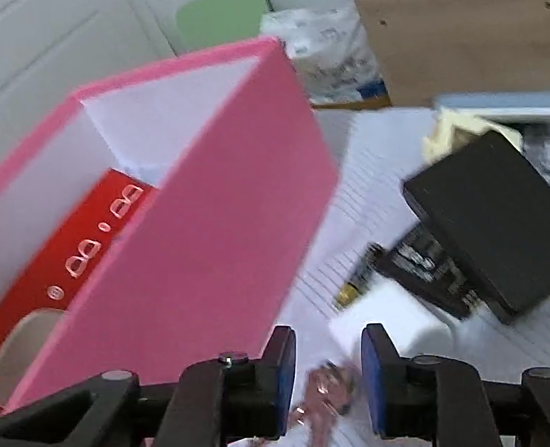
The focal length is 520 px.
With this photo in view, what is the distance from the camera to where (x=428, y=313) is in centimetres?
21.8

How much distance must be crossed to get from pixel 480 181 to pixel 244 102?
0.12 meters

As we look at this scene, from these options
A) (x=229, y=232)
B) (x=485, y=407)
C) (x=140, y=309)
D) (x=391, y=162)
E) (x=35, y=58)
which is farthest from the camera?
(x=35, y=58)

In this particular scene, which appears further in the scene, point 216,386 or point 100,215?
point 100,215

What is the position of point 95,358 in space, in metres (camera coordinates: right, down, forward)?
(-0.066, 0.048, 0.180)

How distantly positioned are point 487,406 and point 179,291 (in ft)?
0.53

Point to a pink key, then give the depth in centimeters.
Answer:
(319, 428), 21.7 centimeters

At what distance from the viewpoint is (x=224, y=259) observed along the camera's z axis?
0.25 metres

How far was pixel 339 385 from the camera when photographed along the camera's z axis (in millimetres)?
227

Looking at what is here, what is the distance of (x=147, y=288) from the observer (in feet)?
0.67

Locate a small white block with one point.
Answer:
(391, 330)

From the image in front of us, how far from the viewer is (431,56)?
102.9 cm

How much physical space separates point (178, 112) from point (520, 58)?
0.82 metres

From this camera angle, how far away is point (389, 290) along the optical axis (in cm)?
23.7

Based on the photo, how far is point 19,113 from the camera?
4.325 ft

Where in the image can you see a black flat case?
[500, 225]

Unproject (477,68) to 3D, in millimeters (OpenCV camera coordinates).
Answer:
(410, -318, 995)

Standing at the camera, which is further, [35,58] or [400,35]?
[35,58]

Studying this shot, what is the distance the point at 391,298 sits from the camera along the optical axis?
0.23 meters

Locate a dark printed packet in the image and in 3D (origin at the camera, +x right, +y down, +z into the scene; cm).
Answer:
[426, 268], at (7.5, 2.2, 25.5)

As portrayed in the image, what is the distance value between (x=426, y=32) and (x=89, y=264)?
88.1 centimetres
